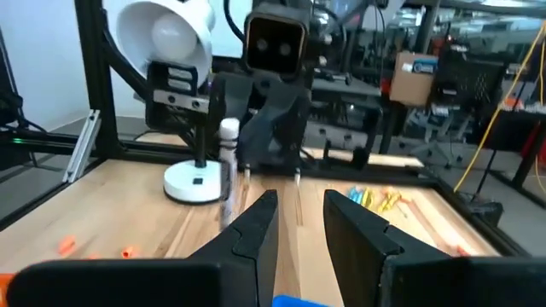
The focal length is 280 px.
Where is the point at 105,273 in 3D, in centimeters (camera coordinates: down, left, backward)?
(1.5, 2.2, -3.4)

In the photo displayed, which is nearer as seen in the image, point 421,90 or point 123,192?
point 123,192

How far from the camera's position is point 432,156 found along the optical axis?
3.141 metres

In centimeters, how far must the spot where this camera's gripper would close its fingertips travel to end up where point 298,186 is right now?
46.2

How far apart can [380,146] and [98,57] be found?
2.450 m

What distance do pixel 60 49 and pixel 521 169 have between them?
4486mm

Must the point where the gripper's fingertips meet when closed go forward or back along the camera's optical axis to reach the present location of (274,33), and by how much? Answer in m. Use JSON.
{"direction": "forward", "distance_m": 0.101}

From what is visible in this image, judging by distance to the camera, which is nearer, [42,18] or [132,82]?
[132,82]

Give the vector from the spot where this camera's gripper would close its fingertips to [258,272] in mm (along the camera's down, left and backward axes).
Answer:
(6, 15, 52)

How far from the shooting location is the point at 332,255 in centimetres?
9.3

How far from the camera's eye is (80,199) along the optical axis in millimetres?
450

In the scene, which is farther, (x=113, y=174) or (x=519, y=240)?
(x=519, y=240)

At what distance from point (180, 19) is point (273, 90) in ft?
0.791

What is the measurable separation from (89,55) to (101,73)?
0.036 m

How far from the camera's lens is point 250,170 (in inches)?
23.76

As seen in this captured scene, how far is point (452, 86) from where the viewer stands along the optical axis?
6.330 ft

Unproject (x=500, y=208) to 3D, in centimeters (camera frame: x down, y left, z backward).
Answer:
(10.4, -41.2, -50.8)

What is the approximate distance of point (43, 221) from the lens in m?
0.394

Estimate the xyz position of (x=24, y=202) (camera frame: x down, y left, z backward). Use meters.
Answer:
(0.078, 0.395, -0.424)

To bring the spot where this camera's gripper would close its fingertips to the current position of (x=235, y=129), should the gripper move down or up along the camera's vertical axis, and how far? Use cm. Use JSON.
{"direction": "up", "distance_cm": 3.1}

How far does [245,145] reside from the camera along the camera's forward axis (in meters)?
0.156

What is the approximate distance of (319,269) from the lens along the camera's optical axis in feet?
1.198

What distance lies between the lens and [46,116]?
257.0 centimetres

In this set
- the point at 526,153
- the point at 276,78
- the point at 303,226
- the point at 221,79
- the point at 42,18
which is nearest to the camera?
the point at 221,79

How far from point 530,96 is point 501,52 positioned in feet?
2.372

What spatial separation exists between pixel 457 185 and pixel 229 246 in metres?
2.924

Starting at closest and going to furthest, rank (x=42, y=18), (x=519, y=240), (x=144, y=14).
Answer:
(x=144, y=14)
(x=519, y=240)
(x=42, y=18)
